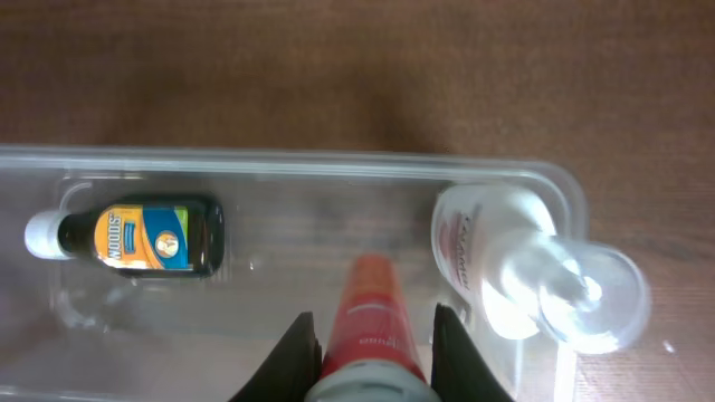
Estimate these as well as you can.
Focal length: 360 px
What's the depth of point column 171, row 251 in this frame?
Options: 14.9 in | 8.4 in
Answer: 8.4 in
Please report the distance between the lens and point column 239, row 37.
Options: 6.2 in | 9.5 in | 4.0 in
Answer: 9.5 in
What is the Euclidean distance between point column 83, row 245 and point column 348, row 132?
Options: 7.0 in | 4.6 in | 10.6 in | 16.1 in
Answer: 7.0 in
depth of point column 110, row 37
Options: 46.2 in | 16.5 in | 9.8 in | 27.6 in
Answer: 9.8 in
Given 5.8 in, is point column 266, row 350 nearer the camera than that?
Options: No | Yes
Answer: No
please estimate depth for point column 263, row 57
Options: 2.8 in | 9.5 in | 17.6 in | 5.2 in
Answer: 9.5 in
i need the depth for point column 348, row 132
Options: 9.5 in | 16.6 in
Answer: 9.5 in
